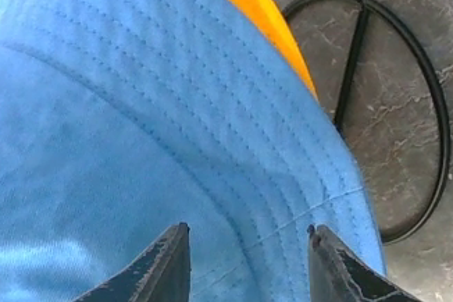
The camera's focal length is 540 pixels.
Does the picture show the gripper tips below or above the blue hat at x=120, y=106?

Below

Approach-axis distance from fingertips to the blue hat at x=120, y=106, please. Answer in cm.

Approximately 4.8 centimetres

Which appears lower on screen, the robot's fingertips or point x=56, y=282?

Point x=56, y=282

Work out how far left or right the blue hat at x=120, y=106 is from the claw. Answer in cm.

Left: 4.1 centimetres

